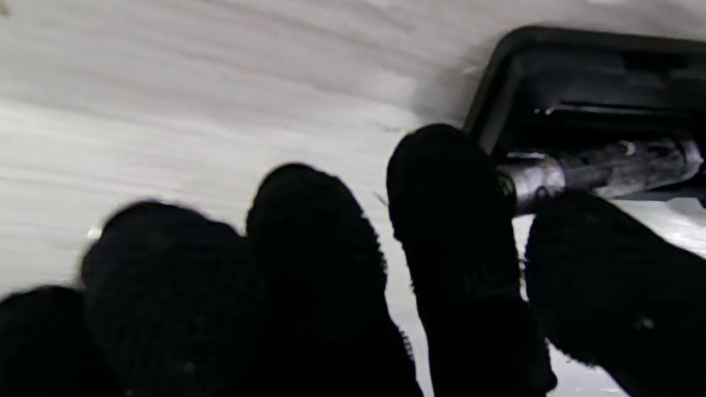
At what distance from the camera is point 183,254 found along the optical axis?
0.066 m

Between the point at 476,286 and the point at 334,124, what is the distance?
0.043 m

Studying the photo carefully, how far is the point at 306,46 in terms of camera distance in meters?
0.093

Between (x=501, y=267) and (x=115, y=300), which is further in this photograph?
(x=501, y=267)

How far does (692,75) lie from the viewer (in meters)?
0.090

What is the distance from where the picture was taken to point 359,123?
111 mm

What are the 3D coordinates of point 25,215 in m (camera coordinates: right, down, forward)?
(-0.075, 0.004, 0.138)

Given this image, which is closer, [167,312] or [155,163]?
[167,312]

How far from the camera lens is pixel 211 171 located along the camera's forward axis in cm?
12.4

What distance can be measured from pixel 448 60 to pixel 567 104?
0.021m

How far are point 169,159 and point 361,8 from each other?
0.055 m

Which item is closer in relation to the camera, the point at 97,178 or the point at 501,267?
the point at 501,267

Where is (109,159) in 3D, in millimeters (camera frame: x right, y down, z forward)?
(-49, -8, 119)

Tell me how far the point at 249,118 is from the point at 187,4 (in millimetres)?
28

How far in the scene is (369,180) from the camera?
12.9 centimetres

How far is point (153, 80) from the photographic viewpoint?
9.9 cm

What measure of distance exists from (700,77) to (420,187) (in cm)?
5.1

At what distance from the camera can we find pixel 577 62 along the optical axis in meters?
0.088

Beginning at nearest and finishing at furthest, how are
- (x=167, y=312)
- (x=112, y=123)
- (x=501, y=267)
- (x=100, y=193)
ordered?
(x=167, y=312), (x=501, y=267), (x=112, y=123), (x=100, y=193)

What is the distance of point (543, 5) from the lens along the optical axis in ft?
0.283

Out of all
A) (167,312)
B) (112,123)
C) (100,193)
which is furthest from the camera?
(100,193)

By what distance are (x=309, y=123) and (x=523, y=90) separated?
4.2cm

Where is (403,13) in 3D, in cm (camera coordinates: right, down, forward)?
(0.8, -2.8, 8.7)
